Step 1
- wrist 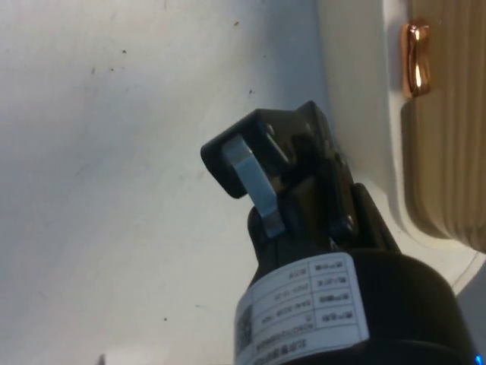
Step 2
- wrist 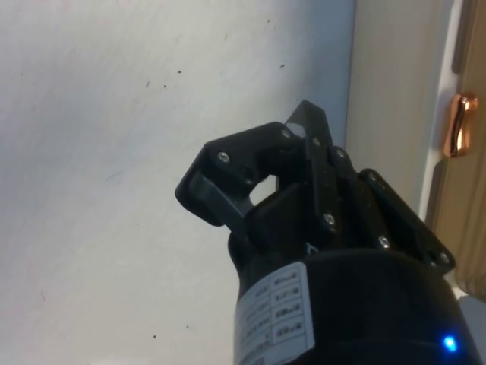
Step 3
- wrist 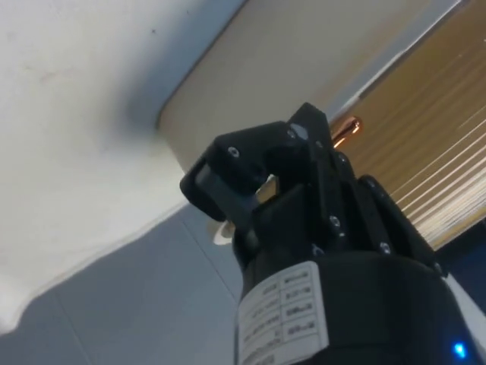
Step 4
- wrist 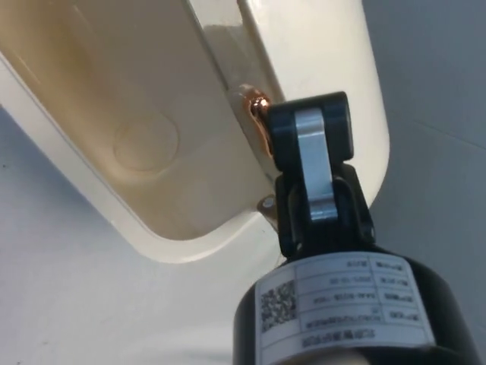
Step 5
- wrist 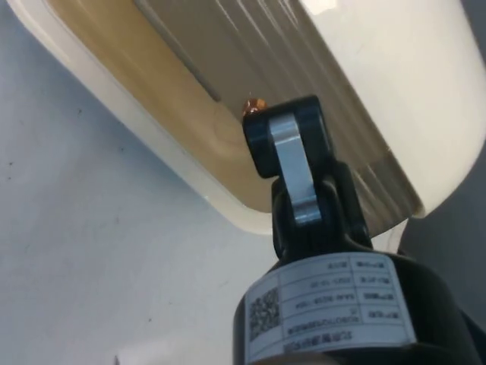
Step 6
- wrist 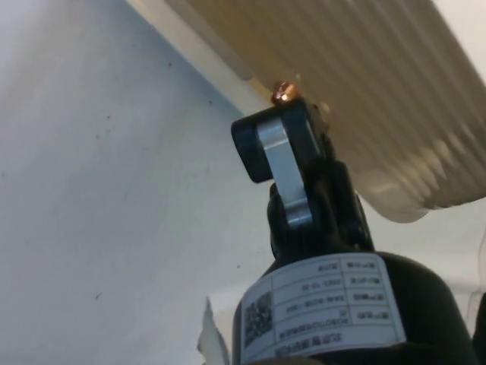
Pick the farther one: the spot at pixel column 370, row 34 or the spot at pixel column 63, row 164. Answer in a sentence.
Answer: That would be the spot at pixel column 63, row 164.
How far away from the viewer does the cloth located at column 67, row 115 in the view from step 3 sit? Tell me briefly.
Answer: Approximately 38.0 cm.
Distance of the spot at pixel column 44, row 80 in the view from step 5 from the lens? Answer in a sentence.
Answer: The camera is 44.4 cm from the spot at pixel column 44, row 80 in the view from step 5.
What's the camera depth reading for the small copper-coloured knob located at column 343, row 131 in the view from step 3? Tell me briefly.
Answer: Around 34.6 cm.
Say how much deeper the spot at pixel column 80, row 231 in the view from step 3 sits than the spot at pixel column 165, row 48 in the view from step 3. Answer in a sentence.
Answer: The spot at pixel column 80, row 231 in the view from step 3 is 19.1 cm farther back.
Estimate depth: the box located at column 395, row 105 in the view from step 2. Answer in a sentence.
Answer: It's roughly 35.5 cm from the lens.
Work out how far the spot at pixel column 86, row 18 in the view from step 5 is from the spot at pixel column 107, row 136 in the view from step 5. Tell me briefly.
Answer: About 11.7 cm.
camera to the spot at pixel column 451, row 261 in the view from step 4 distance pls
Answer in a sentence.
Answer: Its depth is about 119.9 cm.
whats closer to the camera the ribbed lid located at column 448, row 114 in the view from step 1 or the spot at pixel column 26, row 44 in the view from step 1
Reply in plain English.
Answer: The ribbed lid located at column 448, row 114 in the view from step 1, it seems.
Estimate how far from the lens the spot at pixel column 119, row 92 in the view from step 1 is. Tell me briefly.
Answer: Approximately 36.2 cm.
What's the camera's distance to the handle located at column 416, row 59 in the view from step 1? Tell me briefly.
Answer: Estimated at 25.6 cm.
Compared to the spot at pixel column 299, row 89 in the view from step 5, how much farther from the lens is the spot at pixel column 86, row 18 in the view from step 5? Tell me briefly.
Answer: 17.8 cm behind.
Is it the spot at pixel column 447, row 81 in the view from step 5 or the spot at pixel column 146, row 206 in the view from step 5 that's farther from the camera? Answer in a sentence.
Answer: It's the spot at pixel column 146, row 206 in the view from step 5.
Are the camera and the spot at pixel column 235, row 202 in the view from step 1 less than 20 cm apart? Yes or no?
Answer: No
